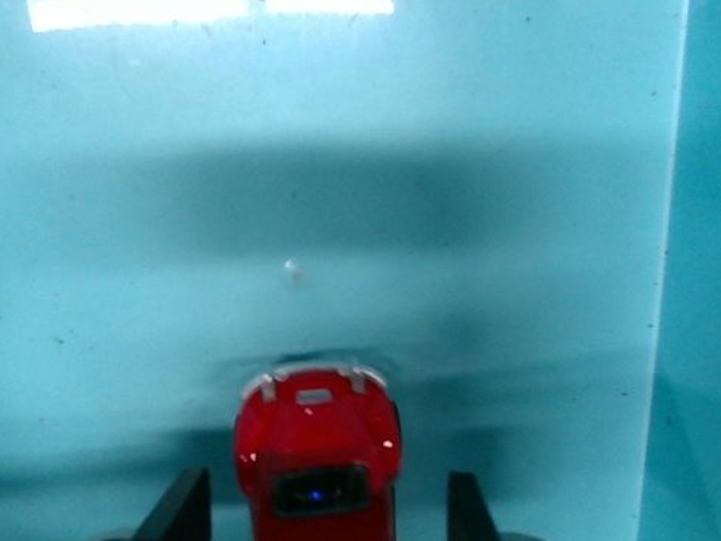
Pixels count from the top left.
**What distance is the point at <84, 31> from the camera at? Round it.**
6 inches

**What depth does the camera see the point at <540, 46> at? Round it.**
6 inches

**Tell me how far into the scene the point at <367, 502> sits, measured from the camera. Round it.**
5 inches

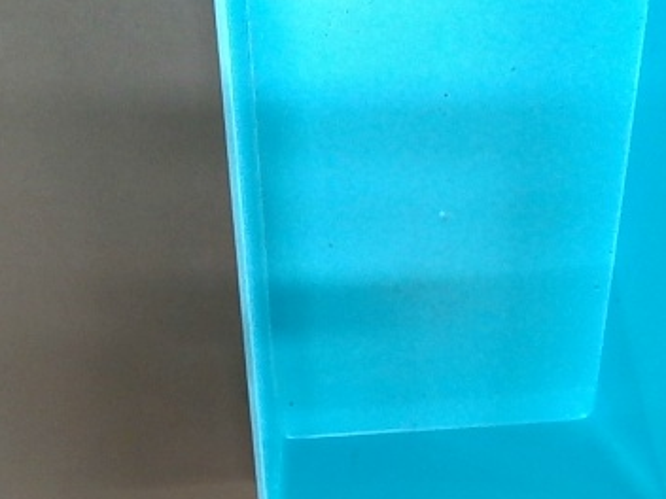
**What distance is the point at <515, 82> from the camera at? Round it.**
17 inches

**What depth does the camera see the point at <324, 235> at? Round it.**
18 inches

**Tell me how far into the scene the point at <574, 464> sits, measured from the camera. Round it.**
18 inches

